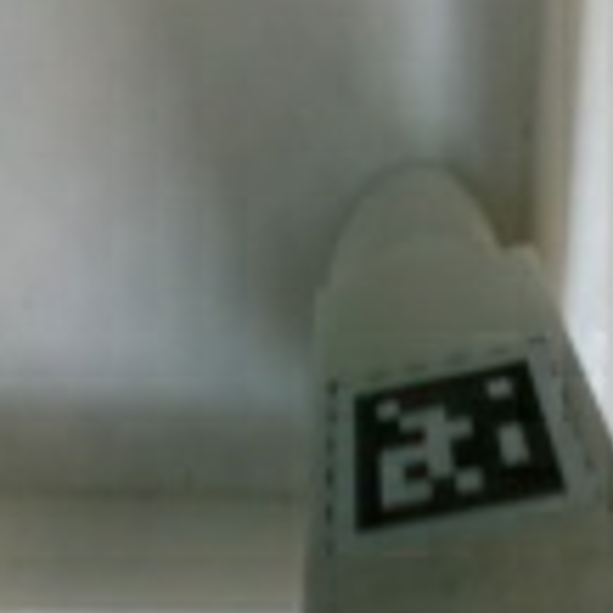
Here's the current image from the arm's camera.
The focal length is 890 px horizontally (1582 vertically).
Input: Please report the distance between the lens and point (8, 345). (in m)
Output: 0.16 m.
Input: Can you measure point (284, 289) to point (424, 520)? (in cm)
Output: 7 cm.
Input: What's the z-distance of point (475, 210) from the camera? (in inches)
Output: 6 in.
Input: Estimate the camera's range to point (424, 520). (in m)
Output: 0.09 m.
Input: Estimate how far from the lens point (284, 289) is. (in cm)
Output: 16 cm.
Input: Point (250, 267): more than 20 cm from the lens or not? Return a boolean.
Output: False
